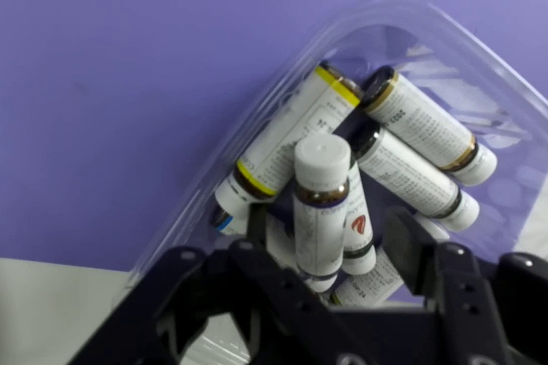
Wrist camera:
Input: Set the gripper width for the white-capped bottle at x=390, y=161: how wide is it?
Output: Around 0.9 inches.
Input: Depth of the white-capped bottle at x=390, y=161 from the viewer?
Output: Around 7.2 inches.
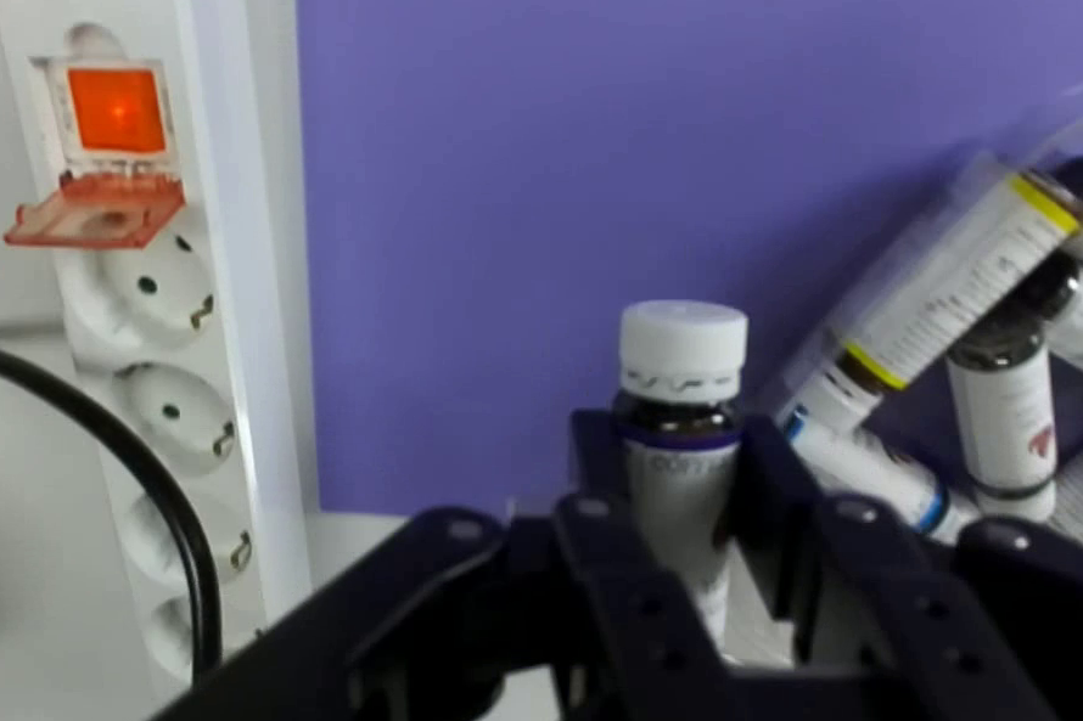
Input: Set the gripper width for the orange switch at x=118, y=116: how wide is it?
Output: Around 0.8 inches.
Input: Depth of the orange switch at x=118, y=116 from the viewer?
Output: Around 8.7 inches.
